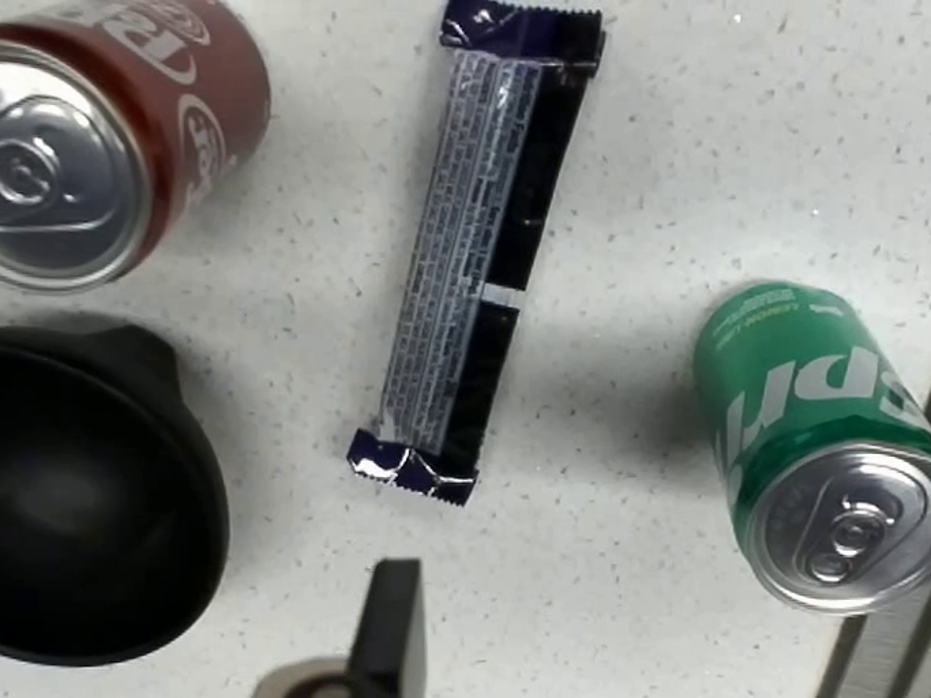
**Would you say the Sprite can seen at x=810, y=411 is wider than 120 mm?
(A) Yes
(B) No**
(B)

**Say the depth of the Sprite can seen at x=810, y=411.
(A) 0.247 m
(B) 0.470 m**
(A)

